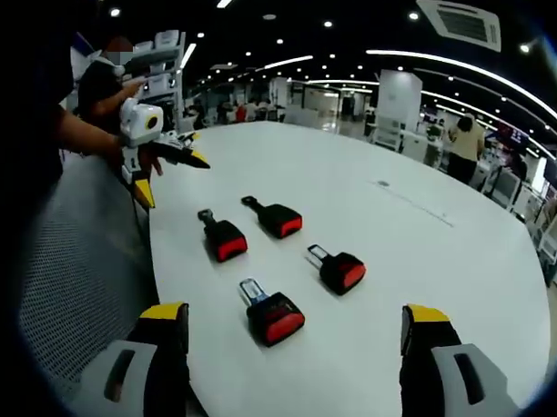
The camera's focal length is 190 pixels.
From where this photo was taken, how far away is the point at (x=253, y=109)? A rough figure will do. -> About 514 cm.
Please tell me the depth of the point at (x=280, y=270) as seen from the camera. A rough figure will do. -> About 26 cm.
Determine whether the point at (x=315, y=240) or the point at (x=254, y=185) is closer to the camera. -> The point at (x=315, y=240).
